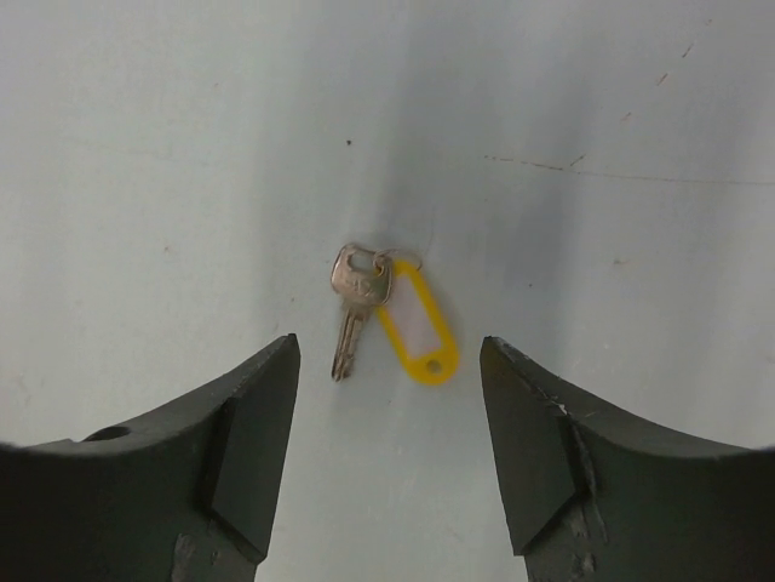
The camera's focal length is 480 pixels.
the fingertips are the origin. camera axes are x right, y down, z forward. where is the key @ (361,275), in centimetres? (-1.1, -2.4, 4.0)
Find x, y, z, in centimetres, such that the yellow tag is at the fingertip point plus (x, y, z) along the camera axes x right, y down, z forward. (1.0, -0.4, 3.7)
